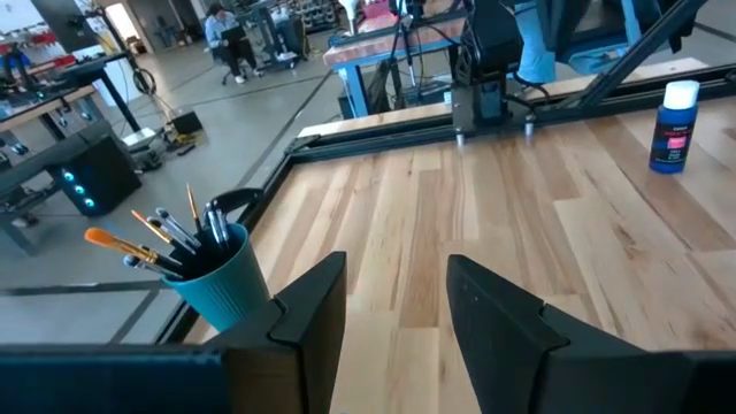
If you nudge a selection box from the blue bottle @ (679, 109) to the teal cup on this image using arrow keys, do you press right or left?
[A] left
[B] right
[A]
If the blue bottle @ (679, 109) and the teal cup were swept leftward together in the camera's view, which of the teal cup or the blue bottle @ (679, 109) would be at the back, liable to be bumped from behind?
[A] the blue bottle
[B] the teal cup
[A]
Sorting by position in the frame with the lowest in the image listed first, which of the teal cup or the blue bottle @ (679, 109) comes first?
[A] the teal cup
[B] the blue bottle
[A]
